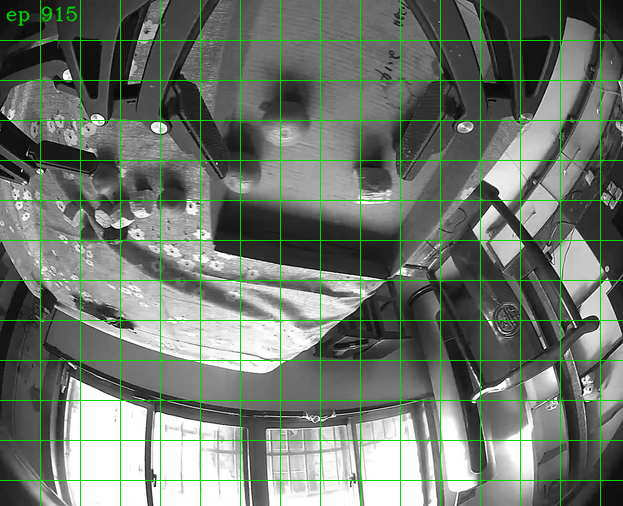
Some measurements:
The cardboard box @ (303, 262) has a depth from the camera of two hundred fifty-two millimetres.
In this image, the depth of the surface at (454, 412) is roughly one thousand one hundred nine millimetres.
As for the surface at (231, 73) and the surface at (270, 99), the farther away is the surface at (270, 99).
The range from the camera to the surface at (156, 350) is five hundred fifty-seven millimetres.
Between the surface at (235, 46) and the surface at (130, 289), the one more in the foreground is the surface at (235, 46).
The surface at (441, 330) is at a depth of one thousand five hundred five millimetres.
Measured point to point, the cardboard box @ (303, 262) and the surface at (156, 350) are six hundred twenty-eight millimetres apart.
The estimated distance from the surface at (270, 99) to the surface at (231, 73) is thirty-nine millimetres.
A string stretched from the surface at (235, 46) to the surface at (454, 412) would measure one thousand nine hundred twenty-seven millimetres.
